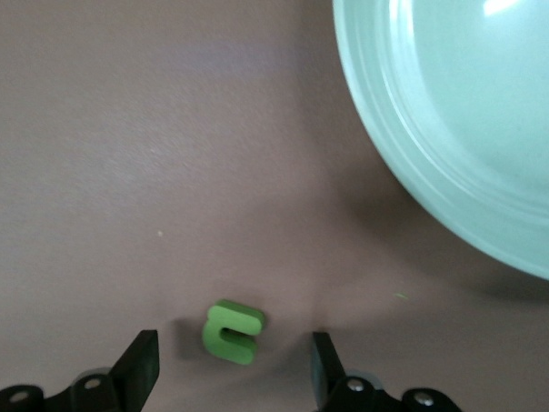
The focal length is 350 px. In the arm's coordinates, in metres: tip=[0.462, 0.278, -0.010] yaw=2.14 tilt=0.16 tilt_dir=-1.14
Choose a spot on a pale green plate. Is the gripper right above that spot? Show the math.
Pale green plate: at (446, 76)
Going straight down, the gripper lands at: (237, 347)
Offset right in the image: about 0.084 m
Offset up in the image: about 0.114 m
Image right, in the arm's axes = (cos(yaw), sin(yaw)) = (cos(2.14), sin(2.14)) = (-0.539, 0.842)
Image up, in the arm's axes = (-sin(yaw), cos(yaw)) = (-0.842, -0.539)
Move = offset right * image right + offset up * image up = 0.084 * (-0.539, 0.842) + 0.114 * (-0.842, -0.539) = (-0.141, 0.009) m
New position = tip + move = (0.462, 0.278) + (-0.141, 0.009) = (0.321, 0.287) m
Length of the move = sqrt((-0.141)^2 + 0.009^2) = 0.141 m
Lined up (within 0.02 m)? 0.141 >= 0.02, so no
